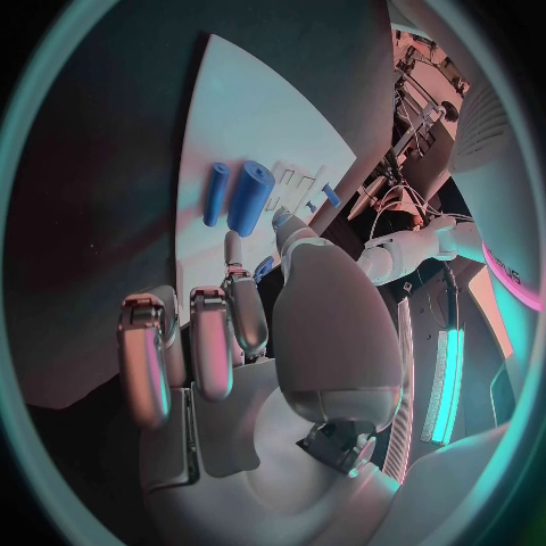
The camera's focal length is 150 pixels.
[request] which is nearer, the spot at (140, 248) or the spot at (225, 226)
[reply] the spot at (140, 248)
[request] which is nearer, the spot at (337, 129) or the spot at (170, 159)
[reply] the spot at (170, 159)
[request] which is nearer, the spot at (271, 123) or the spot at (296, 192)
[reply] the spot at (271, 123)
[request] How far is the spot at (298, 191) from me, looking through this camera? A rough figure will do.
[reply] ~203 millimeters
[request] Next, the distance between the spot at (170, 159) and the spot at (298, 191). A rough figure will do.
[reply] ~165 millimeters
